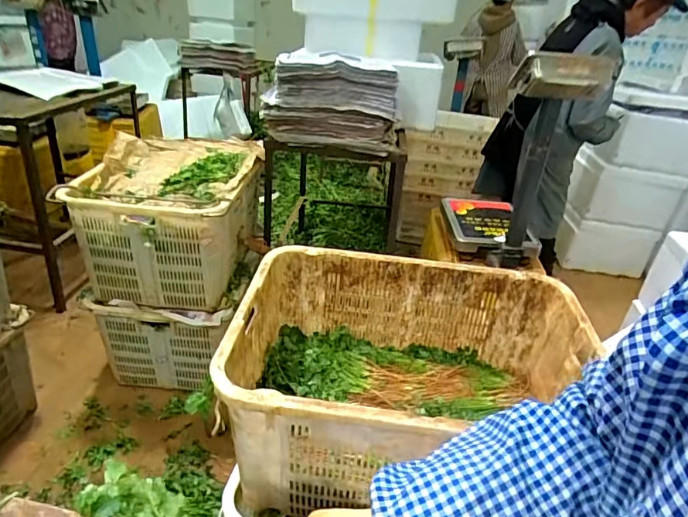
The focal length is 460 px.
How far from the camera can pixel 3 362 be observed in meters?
1.332

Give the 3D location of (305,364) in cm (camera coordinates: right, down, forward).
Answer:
(-8.6, 24.0, 104.0)

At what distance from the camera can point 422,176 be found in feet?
8.529

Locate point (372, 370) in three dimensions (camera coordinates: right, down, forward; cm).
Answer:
(6.7, 26.6, 109.5)

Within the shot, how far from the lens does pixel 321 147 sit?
160.8 cm

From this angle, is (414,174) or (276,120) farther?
(414,174)

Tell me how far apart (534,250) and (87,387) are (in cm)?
166.6

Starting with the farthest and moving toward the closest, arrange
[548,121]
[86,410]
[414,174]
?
[414,174], [86,410], [548,121]

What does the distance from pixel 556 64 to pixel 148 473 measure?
1621mm

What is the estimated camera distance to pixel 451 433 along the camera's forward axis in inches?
25.88

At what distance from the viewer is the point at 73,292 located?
6.760 feet

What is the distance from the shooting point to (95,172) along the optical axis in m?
1.411

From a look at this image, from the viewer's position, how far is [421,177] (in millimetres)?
2594

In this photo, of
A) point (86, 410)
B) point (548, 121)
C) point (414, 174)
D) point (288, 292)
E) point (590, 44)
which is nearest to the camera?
point (288, 292)

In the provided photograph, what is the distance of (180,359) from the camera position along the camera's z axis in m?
1.522

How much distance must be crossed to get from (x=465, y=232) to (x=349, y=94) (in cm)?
67.4

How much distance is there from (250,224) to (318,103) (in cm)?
49.6

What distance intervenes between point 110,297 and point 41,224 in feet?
2.697

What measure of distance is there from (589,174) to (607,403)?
8.545 feet

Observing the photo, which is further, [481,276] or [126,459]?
[126,459]

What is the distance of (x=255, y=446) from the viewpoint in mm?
765

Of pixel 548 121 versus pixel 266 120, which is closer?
pixel 548 121

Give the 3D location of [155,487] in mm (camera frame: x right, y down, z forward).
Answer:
(-169, 206, 414)
